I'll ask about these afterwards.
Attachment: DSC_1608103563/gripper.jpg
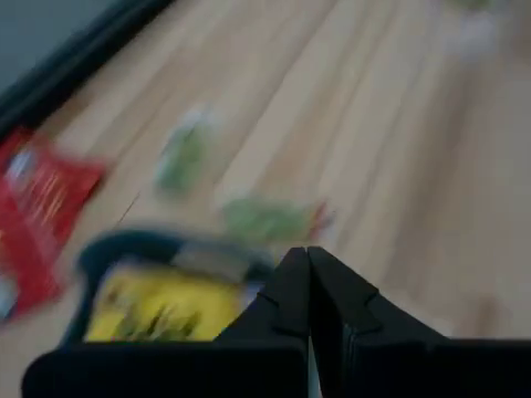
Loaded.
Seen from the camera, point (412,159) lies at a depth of 26 centimeters.
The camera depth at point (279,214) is 22 centimeters.
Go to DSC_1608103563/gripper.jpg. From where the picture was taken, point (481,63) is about 31 centimeters away.
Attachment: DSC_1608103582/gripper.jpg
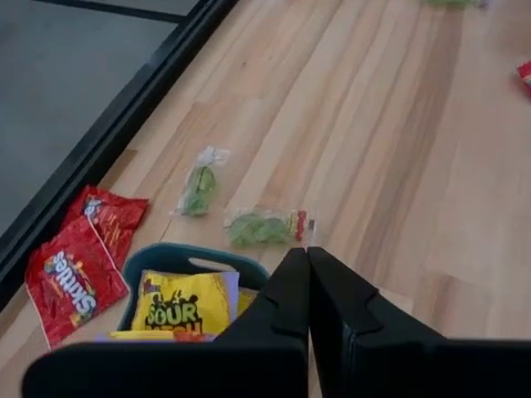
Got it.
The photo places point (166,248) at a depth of 23 centimeters.
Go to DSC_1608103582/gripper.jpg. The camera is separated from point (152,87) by 37 centimeters.
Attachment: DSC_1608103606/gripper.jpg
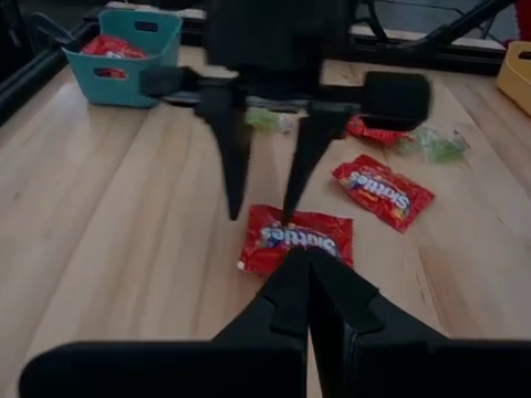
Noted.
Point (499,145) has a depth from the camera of 41 centimeters.
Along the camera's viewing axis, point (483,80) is 55 centimeters out.
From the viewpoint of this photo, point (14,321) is 21 centimeters away.
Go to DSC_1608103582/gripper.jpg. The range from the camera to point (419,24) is 38 centimeters.
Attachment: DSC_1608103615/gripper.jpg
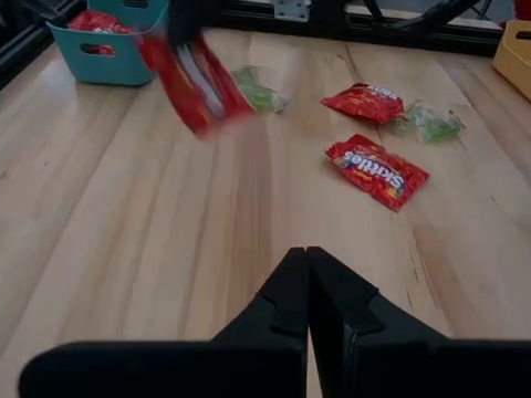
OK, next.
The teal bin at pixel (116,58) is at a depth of 36 centimeters.
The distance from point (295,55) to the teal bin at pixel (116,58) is 24 centimeters.
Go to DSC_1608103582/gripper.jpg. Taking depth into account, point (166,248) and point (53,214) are 15 centimeters apart.
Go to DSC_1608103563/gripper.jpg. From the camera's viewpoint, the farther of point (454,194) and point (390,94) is point (390,94).
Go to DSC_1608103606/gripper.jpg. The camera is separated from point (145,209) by 29 centimeters.
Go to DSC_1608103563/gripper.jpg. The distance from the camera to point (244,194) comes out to 23 centimeters.
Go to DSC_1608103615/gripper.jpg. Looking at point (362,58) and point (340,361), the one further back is point (362,58).
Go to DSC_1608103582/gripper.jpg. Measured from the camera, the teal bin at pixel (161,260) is 23 centimeters away.
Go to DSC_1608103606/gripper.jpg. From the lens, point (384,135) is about 37 centimeters away.
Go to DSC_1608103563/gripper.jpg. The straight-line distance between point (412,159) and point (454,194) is 4 centimeters.
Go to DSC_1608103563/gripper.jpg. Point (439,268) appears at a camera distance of 21 centimeters.
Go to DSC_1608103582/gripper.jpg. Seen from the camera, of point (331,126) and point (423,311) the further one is point (331,126).
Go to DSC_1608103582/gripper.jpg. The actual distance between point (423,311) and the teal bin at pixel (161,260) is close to 18 centimeters.
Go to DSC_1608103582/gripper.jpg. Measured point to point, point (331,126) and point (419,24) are 17 centimeters apart.
